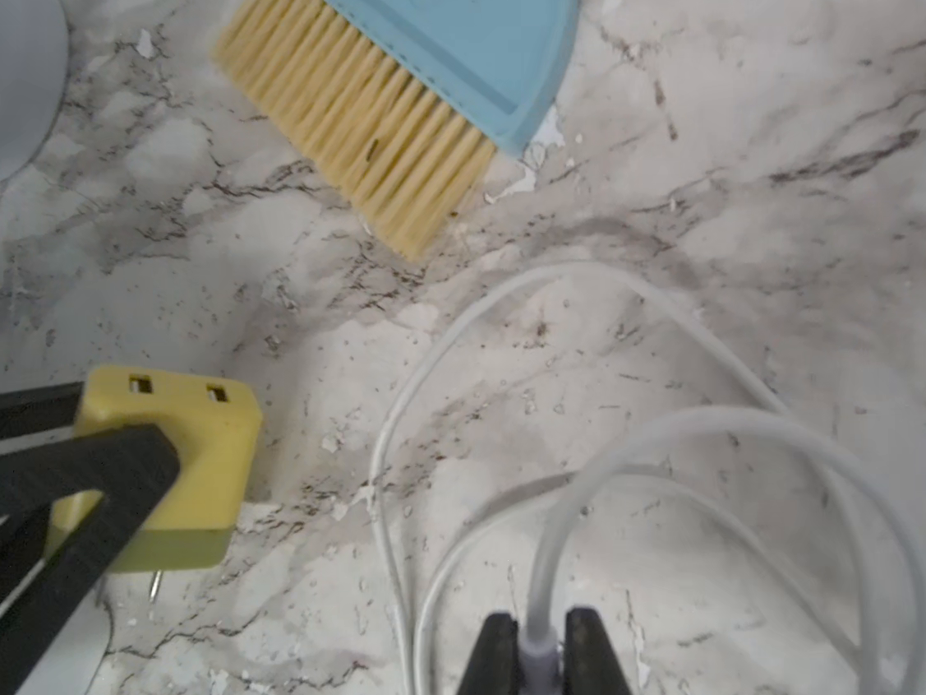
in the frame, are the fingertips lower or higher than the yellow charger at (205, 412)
Lower.

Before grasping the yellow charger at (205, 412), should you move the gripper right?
no

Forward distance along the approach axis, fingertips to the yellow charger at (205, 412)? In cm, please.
4.2 cm.

